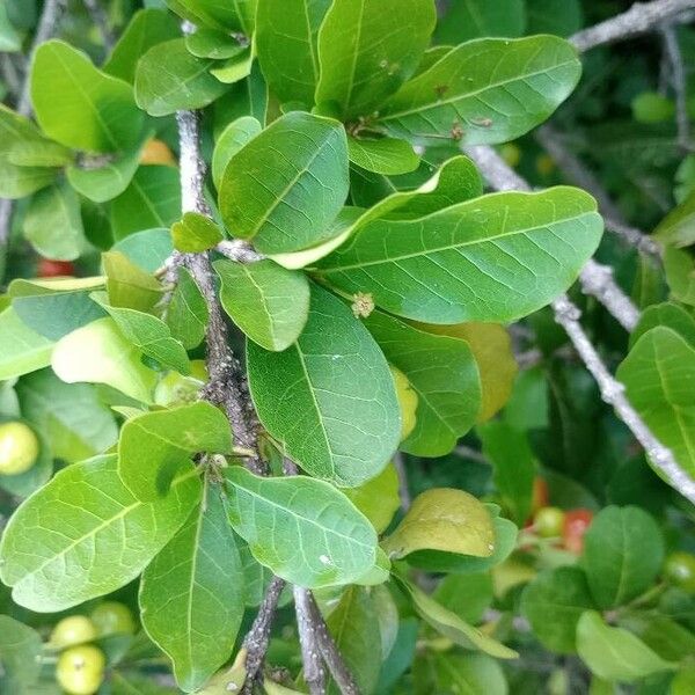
- Tell me the depth offset from the green leaf at [472, 257] to the red fruit at [576, 529]. I need it in meters.
- 0.133 m
- What's the camera's distance to pixel [337, 411]? I need it in meters.
- 0.223 m
- camera distance: pixel [564, 377] less than pixel [430, 505]?
- Nope
- Looking at this photo, what's the depth of pixel [358, 335]? I need it in meters.
- 0.225 m
- Work out how far the green leaf at [472, 257] is from the red fruit at [576, 529]. I need it in meters.
- 0.152 m
- How far off is pixel [564, 377] from pixel [358, 335]? I need it in meters.
- 0.161 m
